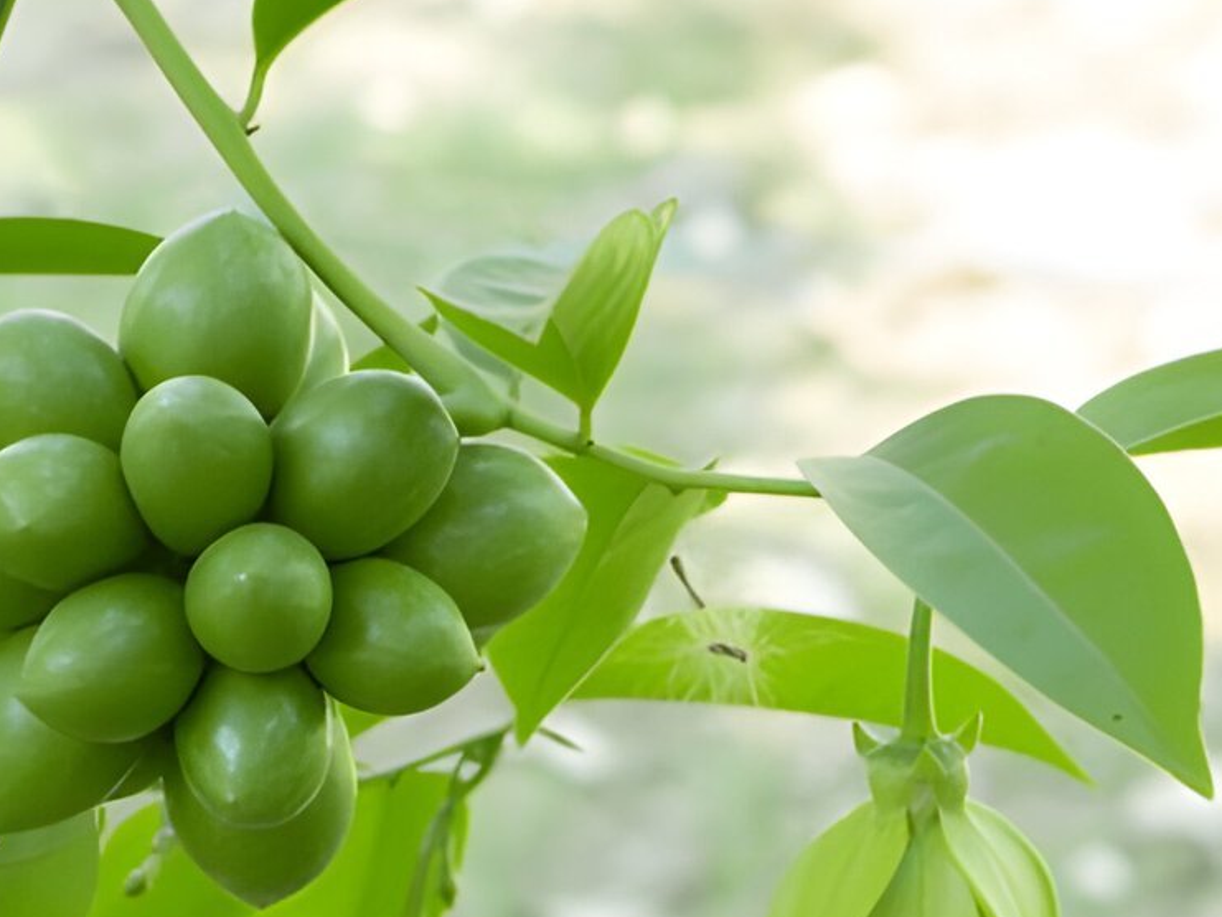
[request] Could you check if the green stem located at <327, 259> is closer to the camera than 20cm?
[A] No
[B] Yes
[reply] A
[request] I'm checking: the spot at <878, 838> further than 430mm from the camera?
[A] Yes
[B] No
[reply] A
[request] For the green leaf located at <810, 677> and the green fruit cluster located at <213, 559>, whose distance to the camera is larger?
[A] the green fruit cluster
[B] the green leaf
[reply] B
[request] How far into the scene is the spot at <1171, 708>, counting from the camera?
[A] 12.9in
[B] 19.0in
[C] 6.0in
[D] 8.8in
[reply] B
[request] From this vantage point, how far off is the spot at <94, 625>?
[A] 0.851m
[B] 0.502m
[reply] B
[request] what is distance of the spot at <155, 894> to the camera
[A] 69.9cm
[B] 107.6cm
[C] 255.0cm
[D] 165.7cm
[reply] A
